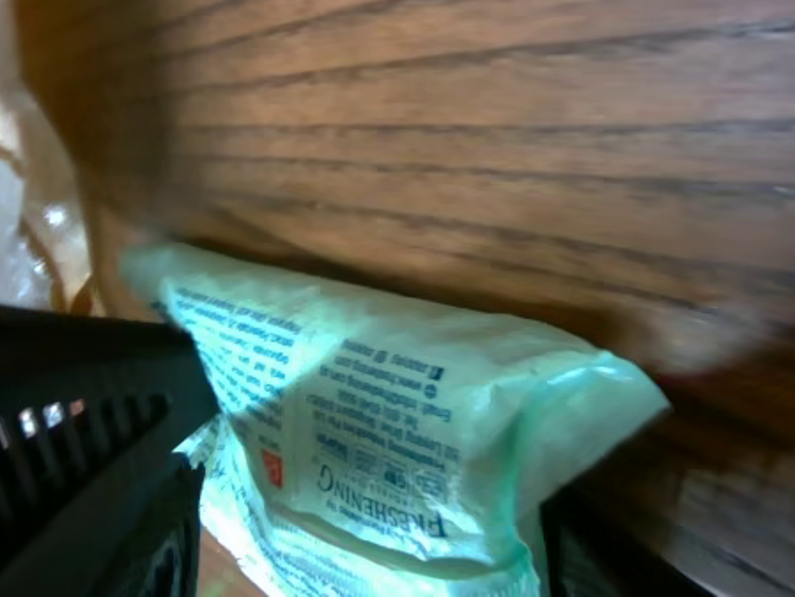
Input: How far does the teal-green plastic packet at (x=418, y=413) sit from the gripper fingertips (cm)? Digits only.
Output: 2.7
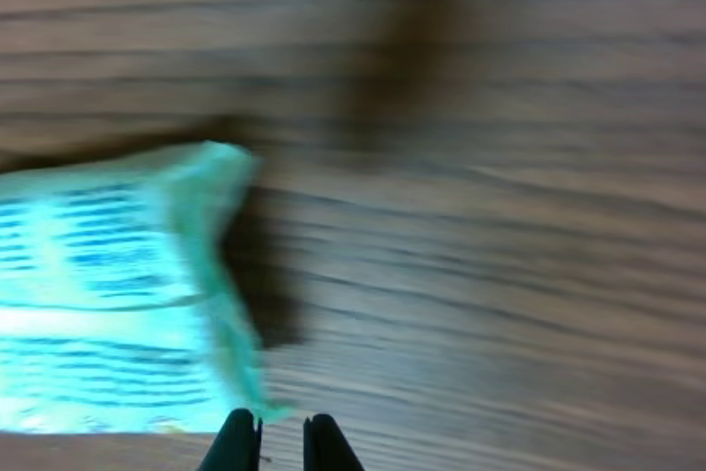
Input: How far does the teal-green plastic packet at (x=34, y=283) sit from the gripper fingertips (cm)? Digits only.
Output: 6.7
